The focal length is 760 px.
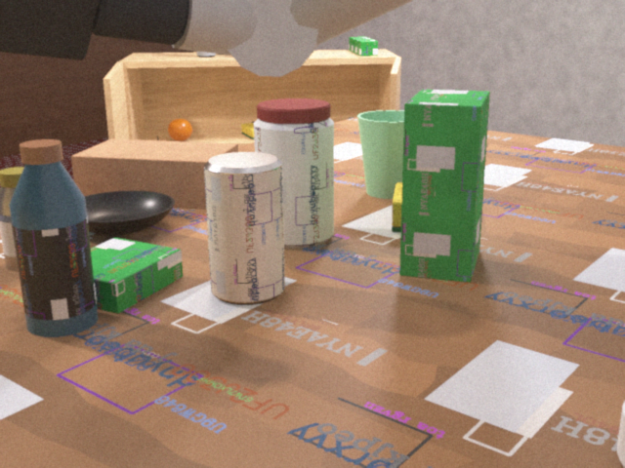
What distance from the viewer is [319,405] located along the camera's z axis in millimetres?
502

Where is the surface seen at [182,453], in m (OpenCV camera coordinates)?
(-0.077, 0.131, 0.452)

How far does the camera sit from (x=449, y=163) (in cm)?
67.1

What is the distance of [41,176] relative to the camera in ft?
1.877

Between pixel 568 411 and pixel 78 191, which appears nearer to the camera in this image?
pixel 568 411

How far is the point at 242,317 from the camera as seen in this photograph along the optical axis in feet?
2.078

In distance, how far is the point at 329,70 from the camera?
91.59 inches

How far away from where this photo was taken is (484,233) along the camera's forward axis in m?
0.833

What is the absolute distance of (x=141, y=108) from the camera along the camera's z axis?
7.485 ft

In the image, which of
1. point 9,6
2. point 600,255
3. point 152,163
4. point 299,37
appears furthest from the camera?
point 152,163

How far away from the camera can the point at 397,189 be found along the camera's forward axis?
878 millimetres

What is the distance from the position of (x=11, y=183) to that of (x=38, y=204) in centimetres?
16.9

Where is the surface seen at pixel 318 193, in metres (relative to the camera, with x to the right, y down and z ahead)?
(0.006, -0.041, 0.777)

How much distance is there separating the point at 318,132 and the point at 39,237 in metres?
0.299

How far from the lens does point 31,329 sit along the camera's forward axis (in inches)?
23.84

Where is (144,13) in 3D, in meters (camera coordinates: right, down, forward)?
(-0.101, -0.133, 0.458)

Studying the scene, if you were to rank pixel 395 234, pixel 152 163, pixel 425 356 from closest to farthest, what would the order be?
pixel 425 356
pixel 395 234
pixel 152 163

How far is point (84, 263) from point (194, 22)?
22.7 centimetres

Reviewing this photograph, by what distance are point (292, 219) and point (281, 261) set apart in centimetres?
12.1

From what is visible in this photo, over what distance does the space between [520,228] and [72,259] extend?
491mm

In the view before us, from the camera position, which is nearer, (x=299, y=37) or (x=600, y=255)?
(x=299, y=37)

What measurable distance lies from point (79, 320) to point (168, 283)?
0.110 metres
